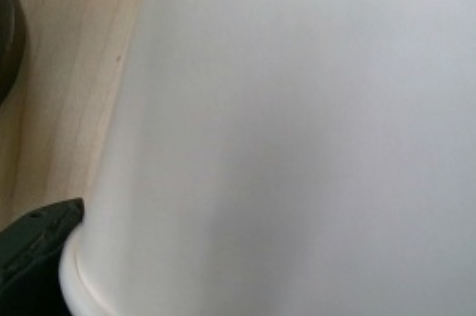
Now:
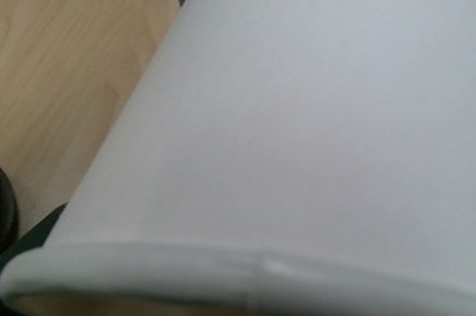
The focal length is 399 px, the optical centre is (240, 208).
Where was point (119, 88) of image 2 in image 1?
out of view
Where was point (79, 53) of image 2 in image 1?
out of view
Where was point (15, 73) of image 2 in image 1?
out of view
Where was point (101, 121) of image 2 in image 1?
out of view
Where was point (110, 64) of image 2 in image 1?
out of view
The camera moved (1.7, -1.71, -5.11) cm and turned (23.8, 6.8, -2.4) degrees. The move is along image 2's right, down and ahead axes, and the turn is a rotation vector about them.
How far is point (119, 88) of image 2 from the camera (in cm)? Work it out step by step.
Match in image 1: out of view, so can't triangulate
Depth by eye ≈ 30.2 cm
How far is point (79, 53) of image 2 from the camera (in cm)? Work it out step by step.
Match in image 1: out of view, so can't triangulate
Depth by eye ≈ 31.6 cm
